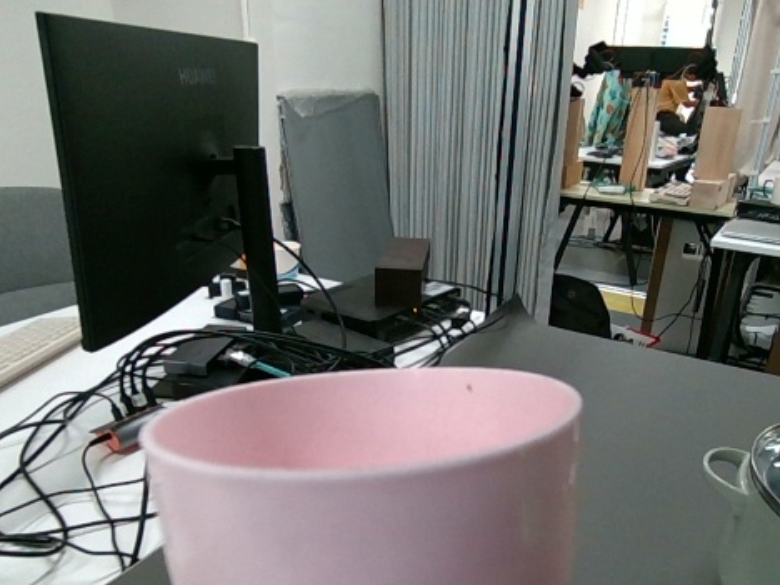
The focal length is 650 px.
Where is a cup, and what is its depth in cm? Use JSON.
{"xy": [367, 525], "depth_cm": 7.9}
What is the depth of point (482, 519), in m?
0.084
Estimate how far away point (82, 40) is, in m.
0.595
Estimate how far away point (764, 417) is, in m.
0.901
